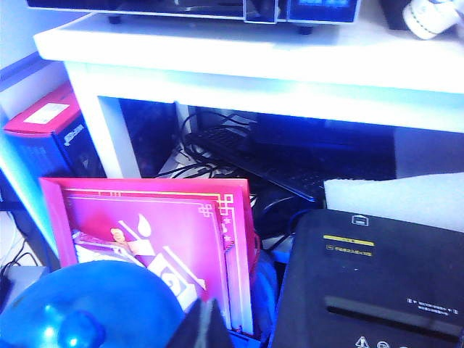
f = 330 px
(1) Exercise: find the lateral displacement from the fingertips to the black shredder @ (377, 283). No need to be exact.
Solution: 18 centimeters right
(2) How far ahead of the fingertips is the black shredder @ (377, 283), measured along the gripper's pointing direction? No need to be exact.
Solution: around 22 centimeters
